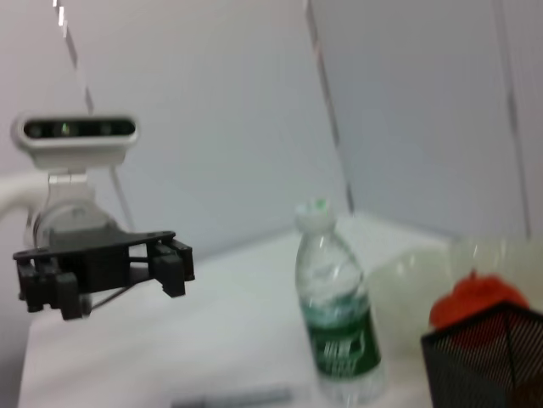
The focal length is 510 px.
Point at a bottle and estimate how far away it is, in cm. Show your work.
Location: (335, 332)
Endpoints: (300, 310), (368, 296)
Span in pixels = √((368 − 300)² + (310 − 296)²) = 69 px
True span ≈ 5.9 cm
Depth = focal length × true span / span in pixels = 510 × 5.9 / 69 = 43.6 cm
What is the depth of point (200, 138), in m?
0.89
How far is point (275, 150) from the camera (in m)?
0.94
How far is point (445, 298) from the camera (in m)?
0.46
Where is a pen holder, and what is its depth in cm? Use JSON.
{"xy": [492, 358], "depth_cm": 34.6}
